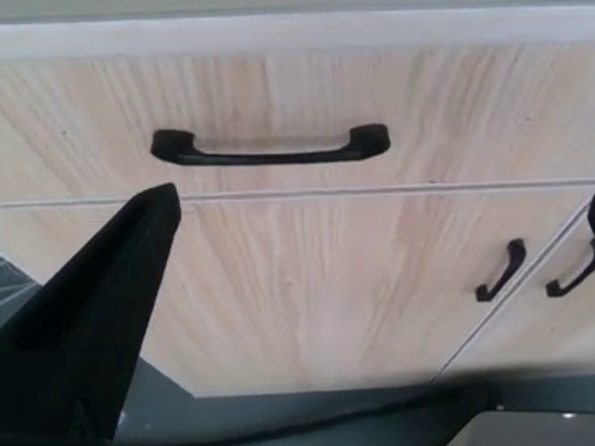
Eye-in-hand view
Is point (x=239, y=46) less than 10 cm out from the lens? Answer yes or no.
no

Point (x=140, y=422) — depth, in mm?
980 mm

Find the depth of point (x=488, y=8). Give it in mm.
217 mm

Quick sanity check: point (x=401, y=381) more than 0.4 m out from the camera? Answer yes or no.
yes

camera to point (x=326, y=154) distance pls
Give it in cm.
28.6 cm

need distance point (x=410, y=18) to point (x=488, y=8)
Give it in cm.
3.3 cm

